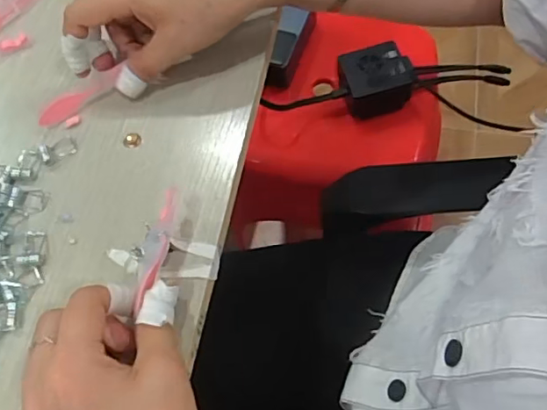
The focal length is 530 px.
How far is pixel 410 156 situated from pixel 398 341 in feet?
1.125

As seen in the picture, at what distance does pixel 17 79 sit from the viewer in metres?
0.386

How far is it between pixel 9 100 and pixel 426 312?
0.329 m

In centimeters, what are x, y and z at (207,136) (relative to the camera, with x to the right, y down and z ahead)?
(-4.4, -4.6, 35.2)

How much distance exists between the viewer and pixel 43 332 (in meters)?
0.262

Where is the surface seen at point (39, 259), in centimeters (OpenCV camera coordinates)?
(-14.1, 3.2, 32.2)

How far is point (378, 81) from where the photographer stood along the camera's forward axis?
64.1 centimetres

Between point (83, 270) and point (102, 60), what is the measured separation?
0.495 ft

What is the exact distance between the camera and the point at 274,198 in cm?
73.0

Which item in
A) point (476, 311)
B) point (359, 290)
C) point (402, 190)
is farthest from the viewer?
point (359, 290)

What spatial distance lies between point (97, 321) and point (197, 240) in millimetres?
84

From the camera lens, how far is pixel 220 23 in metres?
0.329

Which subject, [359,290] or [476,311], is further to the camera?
[359,290]

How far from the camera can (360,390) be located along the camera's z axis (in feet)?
1.217

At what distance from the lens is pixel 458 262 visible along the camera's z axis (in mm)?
365

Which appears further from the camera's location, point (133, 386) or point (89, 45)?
point (89, 45)

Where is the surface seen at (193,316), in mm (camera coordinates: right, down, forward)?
(-45, 62, 300)

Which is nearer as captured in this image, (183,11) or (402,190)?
(183,11)

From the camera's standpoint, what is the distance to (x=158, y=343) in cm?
26.1

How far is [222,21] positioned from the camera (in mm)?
328

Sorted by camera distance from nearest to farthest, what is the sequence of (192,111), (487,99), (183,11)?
(183,11) < (192,111) < (487,99)

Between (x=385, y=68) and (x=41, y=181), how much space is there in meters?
0.445

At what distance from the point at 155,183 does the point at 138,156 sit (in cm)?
2.6
